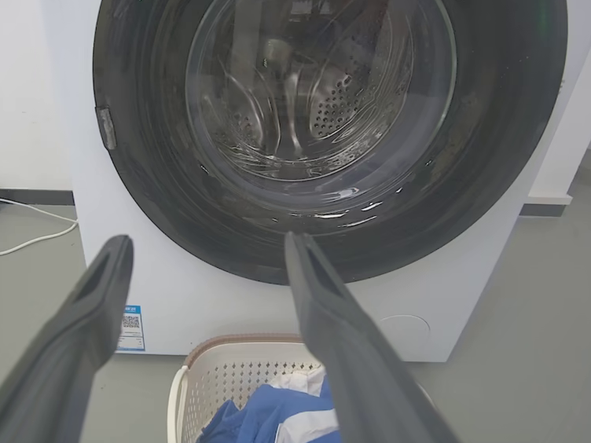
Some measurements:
Is the point at (357, 122) or is the point at (511, 255) the farther one from the camera?

the point at (511, 255)

Is the point at (434, 378) or is the point at (475, 112) the farther one from the camera?

the point at (434, 378)

Is the point at (541, 368) or is the point at (364, 1) the farther one from the camera?

the point at (541, 368)

What's the length of the vector from the point at (357, 122) to the point at (511, 255)? Report lengths in inches. No need to be exact.

32 inches

